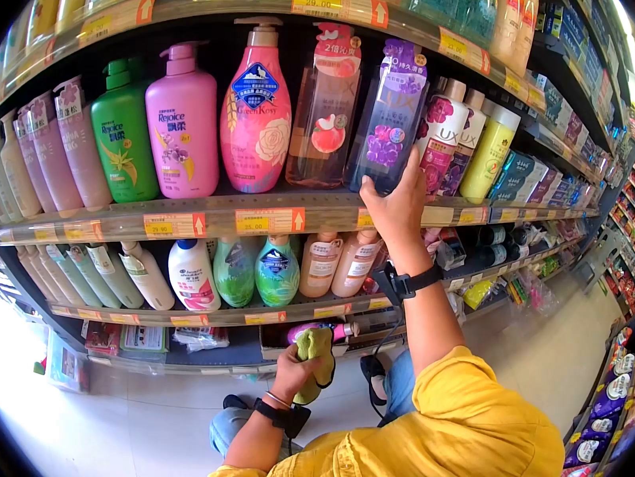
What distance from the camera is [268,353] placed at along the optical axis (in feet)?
1.98

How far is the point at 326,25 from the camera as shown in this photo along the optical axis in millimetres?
201

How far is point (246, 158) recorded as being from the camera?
0.28 m

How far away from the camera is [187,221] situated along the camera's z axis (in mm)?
289

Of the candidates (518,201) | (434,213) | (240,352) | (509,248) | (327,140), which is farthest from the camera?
(509,248)

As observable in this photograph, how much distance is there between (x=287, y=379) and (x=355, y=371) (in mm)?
595

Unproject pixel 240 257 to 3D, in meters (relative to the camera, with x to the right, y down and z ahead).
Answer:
(-0.138, 0.034, 0.419)

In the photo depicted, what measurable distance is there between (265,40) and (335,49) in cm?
8.2

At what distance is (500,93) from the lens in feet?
1.14

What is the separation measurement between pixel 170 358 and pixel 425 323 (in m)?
0.75

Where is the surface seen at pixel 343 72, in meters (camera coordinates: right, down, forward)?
(0.030, -0.198, 0.242)

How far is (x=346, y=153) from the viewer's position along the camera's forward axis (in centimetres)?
35.0

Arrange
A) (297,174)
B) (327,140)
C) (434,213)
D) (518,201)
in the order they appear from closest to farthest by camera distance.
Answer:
(327,140) → (297,174) → (434,213) → (518,201)

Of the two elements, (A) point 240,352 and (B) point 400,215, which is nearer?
(B) point 400,215

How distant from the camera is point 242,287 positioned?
0.48 meters

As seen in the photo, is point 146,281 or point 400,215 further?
point 146,281

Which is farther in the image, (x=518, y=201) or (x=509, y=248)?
(x=509, y=248)

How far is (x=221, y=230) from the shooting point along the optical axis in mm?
381

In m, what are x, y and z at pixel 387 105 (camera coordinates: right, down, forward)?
(0.088, -0.167, 0.265)

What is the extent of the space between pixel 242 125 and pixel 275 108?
0.04 m

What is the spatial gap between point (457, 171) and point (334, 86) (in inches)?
10.72

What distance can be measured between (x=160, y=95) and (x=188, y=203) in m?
0.77

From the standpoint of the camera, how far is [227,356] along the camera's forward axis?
660mm
